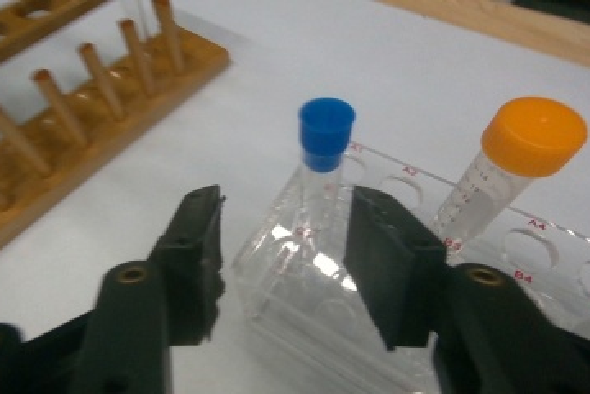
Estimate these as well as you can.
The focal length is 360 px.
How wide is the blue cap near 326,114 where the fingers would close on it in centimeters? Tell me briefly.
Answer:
The blue cap near 326,114: about 1.4 centimeters.
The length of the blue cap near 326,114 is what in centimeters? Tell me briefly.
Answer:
It's about 2.3 centimeters long.
